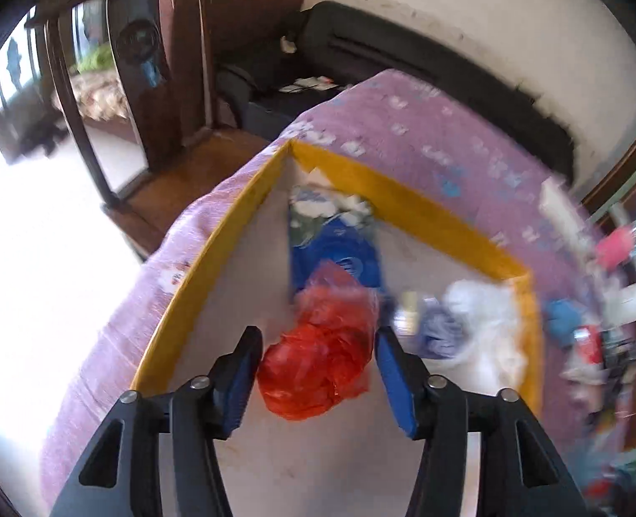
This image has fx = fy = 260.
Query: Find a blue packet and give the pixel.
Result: (337,255)
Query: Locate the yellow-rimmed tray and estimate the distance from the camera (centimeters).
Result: (169,313), 8.9cm
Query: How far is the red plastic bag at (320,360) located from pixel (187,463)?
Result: 6.9cm
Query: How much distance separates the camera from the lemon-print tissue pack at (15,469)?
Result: no lemon-print tissue pack in view
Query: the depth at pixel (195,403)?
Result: 6.1cm
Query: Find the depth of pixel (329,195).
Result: 16.1cm
